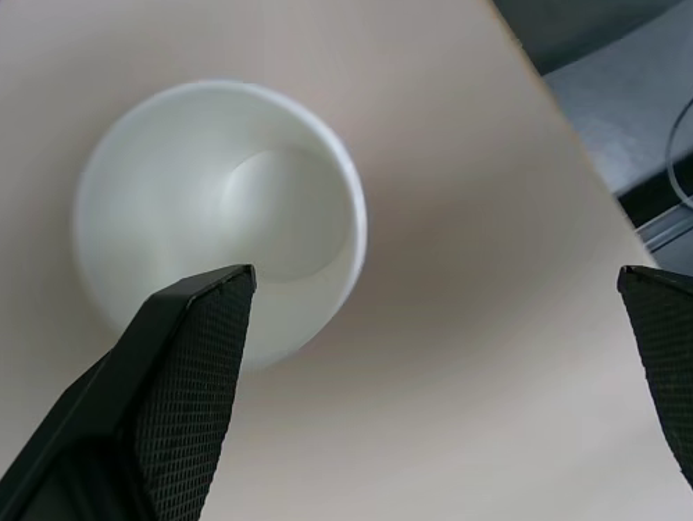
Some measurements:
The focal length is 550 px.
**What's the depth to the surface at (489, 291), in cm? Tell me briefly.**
The distance between the lens and the surface at (489, 291) is 25 cm.

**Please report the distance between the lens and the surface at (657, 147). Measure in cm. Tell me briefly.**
In camera coordinates, the surface at (657, 147) has a depth of 93 cm.

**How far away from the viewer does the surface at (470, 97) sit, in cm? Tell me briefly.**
The z-distance from the camera to the surface at (470, 97) is 24 cm.

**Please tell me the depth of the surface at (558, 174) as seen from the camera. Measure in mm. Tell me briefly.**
The distance between the lens and the surface at (558, 174) is 242 mm.

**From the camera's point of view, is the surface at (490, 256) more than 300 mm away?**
Nope

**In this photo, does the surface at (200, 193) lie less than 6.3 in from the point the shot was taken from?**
Nope

